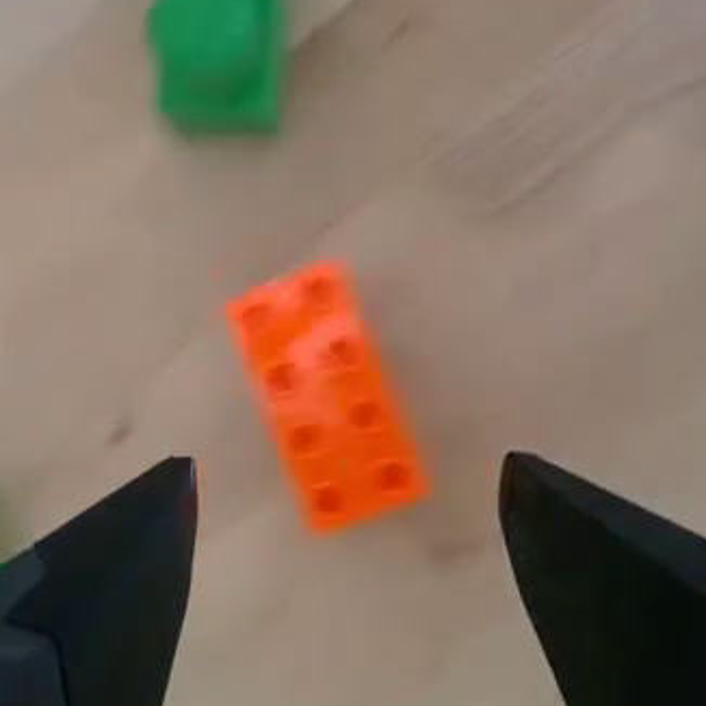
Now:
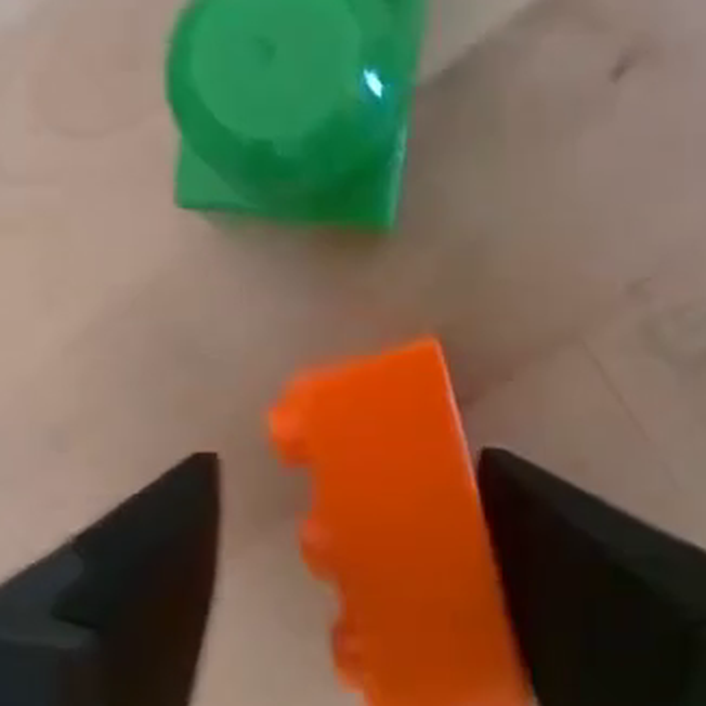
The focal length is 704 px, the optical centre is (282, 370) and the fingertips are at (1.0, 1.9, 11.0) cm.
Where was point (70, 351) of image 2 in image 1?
[98, 221]
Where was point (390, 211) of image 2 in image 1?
[271, 109]
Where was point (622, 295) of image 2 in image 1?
[414, 154]
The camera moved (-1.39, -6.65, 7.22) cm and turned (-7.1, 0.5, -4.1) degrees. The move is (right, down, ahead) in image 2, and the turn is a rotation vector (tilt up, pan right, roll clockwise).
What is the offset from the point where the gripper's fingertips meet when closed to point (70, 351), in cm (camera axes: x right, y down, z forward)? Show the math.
Match in image 1: (98, 221)
Lens distortion: small
With the camera's turn undone = (98, 221) rotated by (7.1, -0.5, 4.1) degrees = (99, 113)
Disparity in y = 113 − 351 = -238 px
Pixels from centre = 113 − 370 = -257 px
Depth = (focal length × move down − pixels from centre × move ahead) / disparity = (704 × (-6.65) − (-257) × 7.22) / (-238) = (-4681.6 − (-1855.54)) / (-238) = -2826.06 / (-238) = 11.9 cm
Right of the camera = (x − centre x) × depth / focal length = (70 − 282) × 11.9 / 704 = -3.6 cm
Down from the camera = (y − centre y) × depth / focal length = (351 − 370) × 11.9 / 704 = -0.3 cm
Offset = (right, down, depth) − fingertips = (-3.6, -0.3, 11.9) − (1.0, 1.9, 11.0) = (-4.6, -2.2, 0.9) cm
If I closed now, would that point be between the fingertips? no
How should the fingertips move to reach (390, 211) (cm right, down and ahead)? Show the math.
Match in image 1: (271, 109)
Lens distortion: small
With the camera's turn undone = (271, 109) rotated by (7.1, -0.5, 4.1) degrees = (287, 4)
Disparity in y = 4 − 211 = -207 px
Pixels from centre = 4 − 370 = -366 px
Depth = (focal length × move down − pixels from centre × move ahead) / disparity = (704 × (-6.65) − (-366) × 7.22) / (-207) = (-4681.6 − (-2642.52)) / (-207) = -2039.08 / (-207) = 9.9 cm
Right of the camera = (x − centre x) × depth / focal length = (390 − 282) × 9.9 / 704 = 1.5 cm
Down from the camera = (y − centre y) × depth / focal length = (211 − 370) × 9.9 / 704 = -2.2 cm
Offset = (right, down, depth) − fingertips = (1.5, -2.2, 9.9) − (1.0, 1.9, 11.0) = (0.5, -4.1, -1.1) cm
If I closed now, would that point be between the fingertips? no
